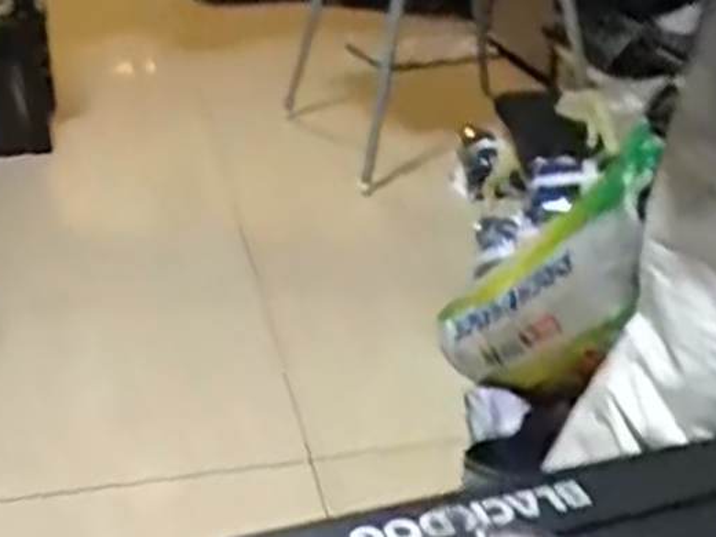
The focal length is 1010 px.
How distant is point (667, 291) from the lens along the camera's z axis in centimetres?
88.8

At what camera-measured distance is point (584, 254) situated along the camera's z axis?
1215mm

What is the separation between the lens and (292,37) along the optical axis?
109.05 inches

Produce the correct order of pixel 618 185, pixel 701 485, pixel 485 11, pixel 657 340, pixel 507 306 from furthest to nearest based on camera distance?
pixel 485 11 → pixel 507 306 → pixel 618 185 → pixel 657 340 → pixel 701 485

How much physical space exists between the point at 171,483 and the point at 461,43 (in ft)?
5.983

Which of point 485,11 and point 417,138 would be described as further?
point 485,11

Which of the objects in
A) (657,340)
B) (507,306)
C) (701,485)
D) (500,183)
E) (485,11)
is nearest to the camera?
(701,485)

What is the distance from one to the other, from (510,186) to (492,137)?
0.184 m

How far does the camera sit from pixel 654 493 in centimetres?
63.9

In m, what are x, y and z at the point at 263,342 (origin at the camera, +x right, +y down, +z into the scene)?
(-0.121, 0.094, 1.292)

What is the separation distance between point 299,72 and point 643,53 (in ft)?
3.283

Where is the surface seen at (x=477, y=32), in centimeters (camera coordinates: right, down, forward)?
(32.7, -64.9, 279.4)

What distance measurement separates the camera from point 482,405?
56.58 inches

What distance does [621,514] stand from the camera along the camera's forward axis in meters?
0.617

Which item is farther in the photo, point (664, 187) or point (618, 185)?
point (618, 185)

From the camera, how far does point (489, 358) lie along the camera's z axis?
147.2cm

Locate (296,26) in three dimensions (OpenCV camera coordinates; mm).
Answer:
(-164, -648, 2712)

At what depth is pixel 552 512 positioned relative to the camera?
2.035 ft

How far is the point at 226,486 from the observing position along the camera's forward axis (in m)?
1.371

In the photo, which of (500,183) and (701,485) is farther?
(500,183)

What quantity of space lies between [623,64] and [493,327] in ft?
3.228

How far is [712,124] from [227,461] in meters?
0.798

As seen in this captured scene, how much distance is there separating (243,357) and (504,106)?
3.653 ft
